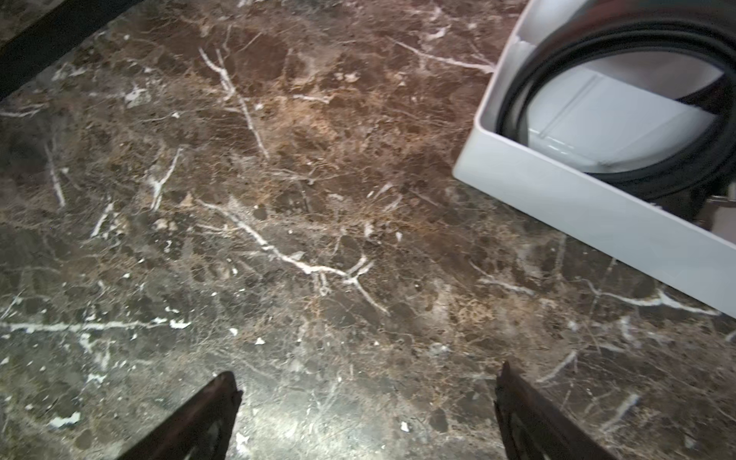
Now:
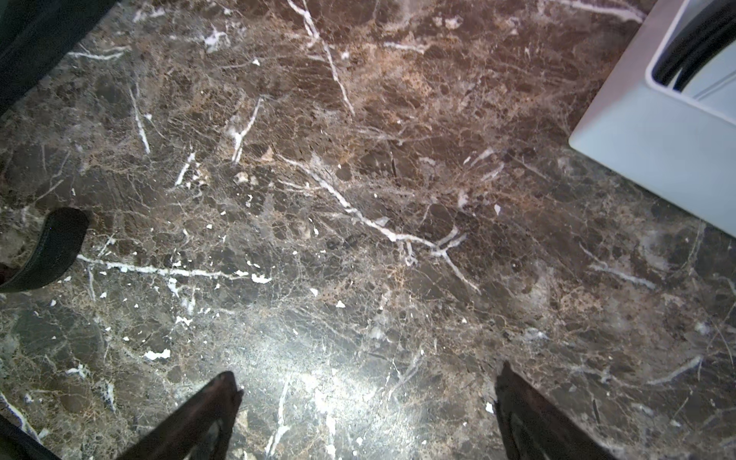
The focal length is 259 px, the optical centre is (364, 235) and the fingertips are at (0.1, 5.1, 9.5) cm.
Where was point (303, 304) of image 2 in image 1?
[222, 346]
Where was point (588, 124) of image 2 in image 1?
[460, 159]
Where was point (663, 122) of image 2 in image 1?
[500, 157]
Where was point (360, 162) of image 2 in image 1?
[275, 202]
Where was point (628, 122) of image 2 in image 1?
[480, 157]
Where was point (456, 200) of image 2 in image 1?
[363, 231]
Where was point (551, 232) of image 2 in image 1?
[445, 253]
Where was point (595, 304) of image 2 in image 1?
[487, 314]
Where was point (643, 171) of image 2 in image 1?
[507, 195]
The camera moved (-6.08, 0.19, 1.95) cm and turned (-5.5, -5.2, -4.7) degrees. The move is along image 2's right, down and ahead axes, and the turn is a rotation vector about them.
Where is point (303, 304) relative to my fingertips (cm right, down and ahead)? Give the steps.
In image 1: (222, 346)
Lens distortion: small
With the camera's turn undone = (222, 346) rotated by (5.5, 5.2, 4.7) degrees = (248, 304)
Parallax in x = 248 - 303 = -55 px
Pixels from centre = 248 - 364 = -116 px
Depth = (focal length * move right - pixels from centre * move ahead) / parallax = (259 * (-6.08) - (-116) * 1.95) / (-55) = (-1574.72 - (-226.2)) / (-55) = -1348.52 / (-55) = 24.5 cm
Right of the camera ~ -5.8 cm
Down from the camera ~ 6.1 cm
Offset = (right, down, depth) - fingertips = (-5.8, 6.1, 24.5) - (0.1, 5.1, 9.5) = (-5.9, 1.0, 15.0) cm
Between the fingers? no
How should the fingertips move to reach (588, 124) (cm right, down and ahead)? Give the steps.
In image 1: (460, 159)
Lens distortion: small
With the camera's turn undone = (460, 159) rotated by (5.5, 5.2, 4.7) degrees = (499, 137)
Parallax in x = 499 - 588 = -89 px
Pixels from centre = 499 - 364 = 135 px
Depth = (focal length * move right - pixels from centre * move ahead) / parallax = (259 * (-6.08) - 135 * 1.95) / (-89) = (-1574.72 - 263.25) / (-89) = -1837.97 / (-89) = 20.7 cm
Right of the camera ~ 18.0 cm
Down from the camera ~ -8.3 cm
Offset = (right, down, depth) - fingertips = (18.0, -8.3, 20.7) - (0.1, 5.1, 9.5) = (17.9, -13.4, 11.2) cm
Between the fingers? no
